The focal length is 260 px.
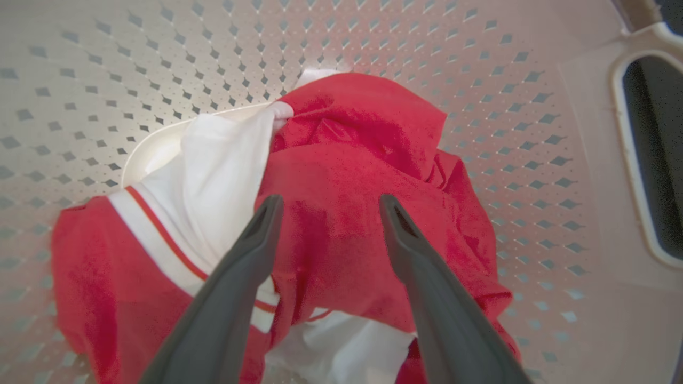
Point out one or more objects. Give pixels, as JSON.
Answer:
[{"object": "white panel", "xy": [213, 176]}]

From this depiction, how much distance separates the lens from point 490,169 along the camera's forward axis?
0.536ft

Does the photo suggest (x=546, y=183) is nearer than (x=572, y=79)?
No

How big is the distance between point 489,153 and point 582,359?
114 millimetres

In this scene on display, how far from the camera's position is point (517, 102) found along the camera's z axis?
135mm

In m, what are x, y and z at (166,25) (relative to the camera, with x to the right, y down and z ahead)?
(-0.072, -0.066, 0.105)

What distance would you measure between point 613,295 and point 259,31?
0.207 meters

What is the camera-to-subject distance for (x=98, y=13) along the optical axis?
8.9cm

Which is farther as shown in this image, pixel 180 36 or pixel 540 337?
pixel 540 337

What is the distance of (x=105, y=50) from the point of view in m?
0.105

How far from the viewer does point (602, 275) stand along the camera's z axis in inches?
4.58

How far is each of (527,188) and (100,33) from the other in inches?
8.41

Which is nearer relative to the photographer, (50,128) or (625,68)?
(625,68)

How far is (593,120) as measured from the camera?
0.110 metres

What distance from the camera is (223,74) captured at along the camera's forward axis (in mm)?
146

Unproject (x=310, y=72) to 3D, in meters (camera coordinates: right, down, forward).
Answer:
(-0.018, -0.071, 0.164)

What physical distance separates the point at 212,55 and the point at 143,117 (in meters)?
0.062

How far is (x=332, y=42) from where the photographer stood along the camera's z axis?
143mm
